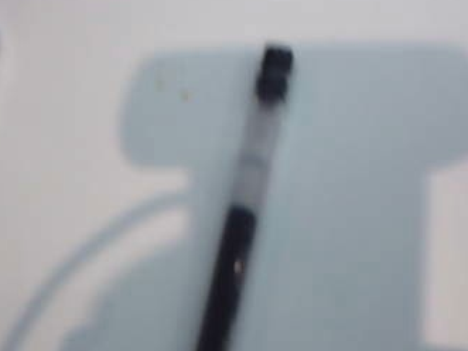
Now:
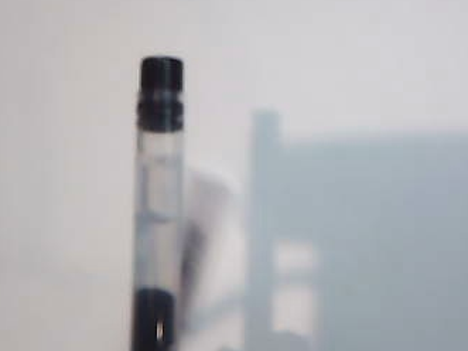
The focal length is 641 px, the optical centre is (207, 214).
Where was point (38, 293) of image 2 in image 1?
out of view
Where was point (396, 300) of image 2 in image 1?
[174, 134]
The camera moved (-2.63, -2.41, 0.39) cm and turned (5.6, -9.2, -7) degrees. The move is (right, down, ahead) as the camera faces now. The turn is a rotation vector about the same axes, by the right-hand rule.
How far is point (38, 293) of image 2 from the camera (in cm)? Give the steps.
Same point in image 1: out of view, so can't triangulate
Depth: about 18.6 cm
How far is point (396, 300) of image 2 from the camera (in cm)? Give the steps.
Same point in image 1: (174, 134)
Lens distortion: small
Without the rotation = (174, 134) rotated by (-5.6, 9.2, 7) degrees = (283, 200)
Shift in x = 283 - 396 = -113 px
Pixels from centre = 283 - 207 = 76 px
Depth = (focal length * move right - pixels from centre * move ahead) / shift = (641 * (-2.63) - 76 * 0.39) / (-113) = (-1685.83 - 29.64) / (-113) = -1715.47 / (-113) = 15.2 cm
